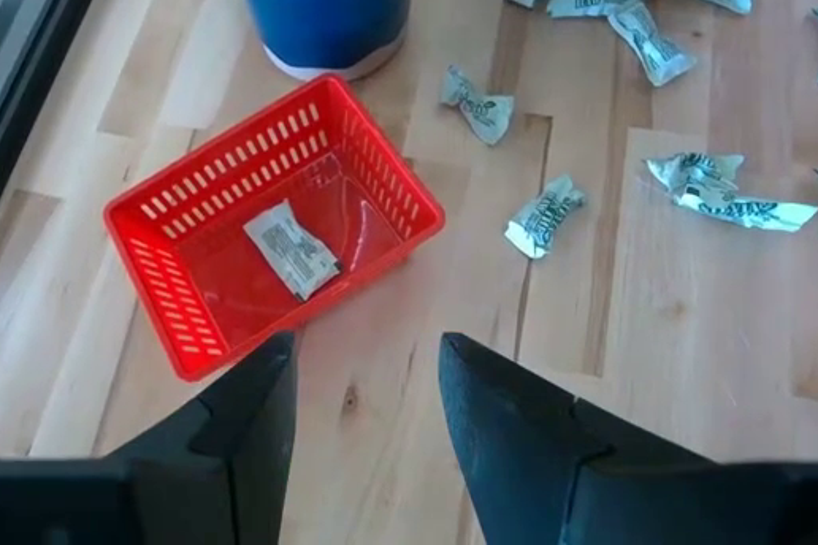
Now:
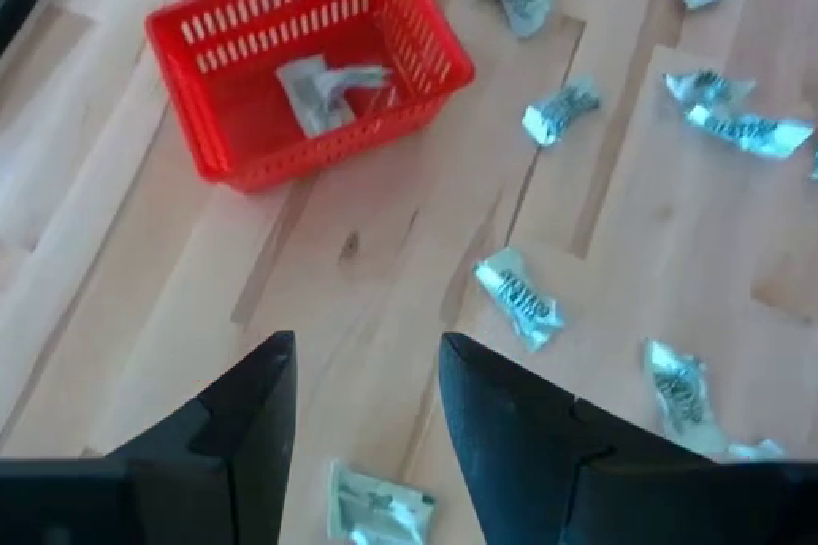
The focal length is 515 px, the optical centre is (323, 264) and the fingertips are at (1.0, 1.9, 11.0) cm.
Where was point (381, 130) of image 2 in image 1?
[365, 276]
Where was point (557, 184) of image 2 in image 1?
[556, 298]
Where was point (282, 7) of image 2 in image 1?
[240, 165]
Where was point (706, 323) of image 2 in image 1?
[750, 431]
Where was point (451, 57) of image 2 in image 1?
[417, 199]
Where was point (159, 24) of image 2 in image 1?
[117, 212]
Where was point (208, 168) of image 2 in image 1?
[185, 365]
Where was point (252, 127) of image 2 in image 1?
[230, 286]
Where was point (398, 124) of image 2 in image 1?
[381, 265]
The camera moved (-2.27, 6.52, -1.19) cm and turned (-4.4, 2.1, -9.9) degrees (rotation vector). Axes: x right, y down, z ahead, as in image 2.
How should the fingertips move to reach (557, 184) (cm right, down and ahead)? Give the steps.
In image 1: (556, 298)
Lens distortion: small
Without the rotation = (556, 298) rotated by (4.4, -2.1, 9.9) degrees = (527, 295)
Shift in y = 295 - 184 = 111 px
Pixels from centre = 295 - 264 = 31 px
Depth = (focal length × move down - pixels from centre × move ahead) / shift = (515 × 6.52 - 31 × (-1.19)) / 111 = (3357.8 - (-36.89)) / 111 = 3394.69 / 111 = 30.6 cm
Right of the camera = (x - centre x) × depth / focal length = (557 - 323) × 30.6 / 515 = 13.9 cm
Down from the camera = (y - centre y) × depth / focal length = (184 - 264) × 30.6 / 515 = -4.8 cm
From the fingertips = (right, down, depth) - fingertips = (13.9, -4.8, 30.6) - (1.0, 1.9, 11.0) = (12.9, -6.7, 19.6) cm
If I closed now, would that point be between the fingertips? no
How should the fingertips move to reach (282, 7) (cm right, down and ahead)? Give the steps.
In image 1: (240, 165)
Lens distortion: small
Without the rotation = (240, 165) rotated by (4.4, -2.1, 9.9) degrees = (241, 108)
Shift in y = 108 - 7 = 101 px
Pixels from centre = 108 - 264 = -156 px
Depth = (focal length × move down - pixels from centre × move ahead) / shift = (515 × 6.52 - (-156) × (-1.19)) / 101 = (3357.8 - 185.64) / 101 = 3172.16 / 101 = 31.4 cm
Right of the camera ≈ -2.5 cm
Down from the camera ≈ -15.9 cm
From the fingertips = (right, down, depth) - fingertips = (-2.5, -15.9, 31.4) - (1.0, 1.9, 11.0) = (-3.5, -17.8, 20.4) cm
If I closed now, would that point be between the fingertips? no
